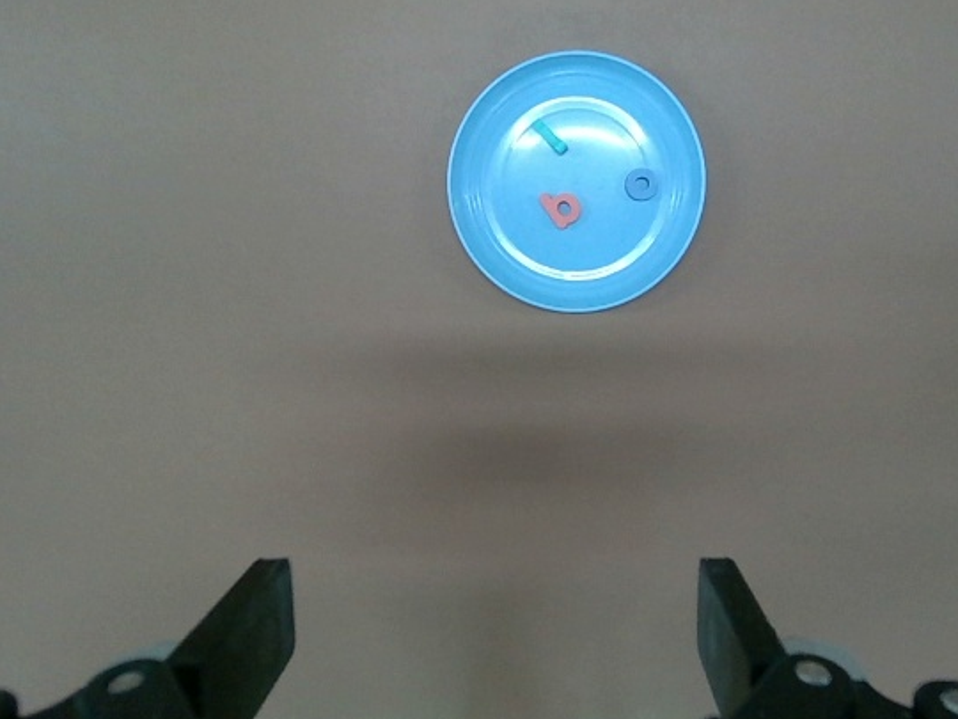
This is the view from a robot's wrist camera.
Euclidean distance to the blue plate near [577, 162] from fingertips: 42.1 cm.
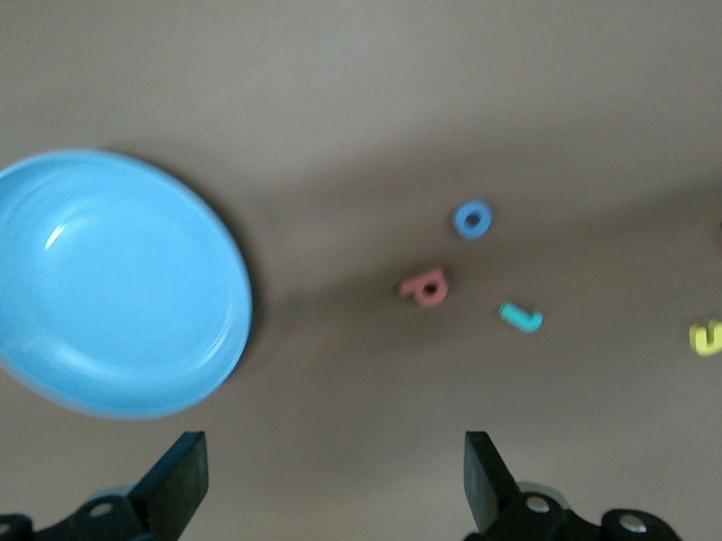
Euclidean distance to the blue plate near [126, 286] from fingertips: 23.5 cm.
